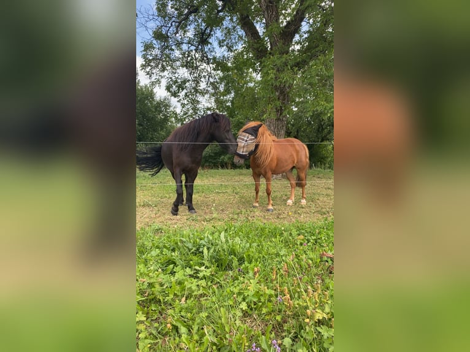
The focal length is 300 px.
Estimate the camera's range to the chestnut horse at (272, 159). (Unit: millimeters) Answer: Close to 4042 millimeters.
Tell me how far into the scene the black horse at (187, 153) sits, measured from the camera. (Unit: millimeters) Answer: Close to 3713 millimeters.
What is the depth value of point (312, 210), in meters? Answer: Somewhere near 4.287 meters.
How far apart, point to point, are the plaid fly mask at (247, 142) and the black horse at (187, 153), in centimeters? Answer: Close to 76.1 centimeters.
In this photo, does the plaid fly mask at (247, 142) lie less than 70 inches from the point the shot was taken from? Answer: nope
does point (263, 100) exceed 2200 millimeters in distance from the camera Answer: yep
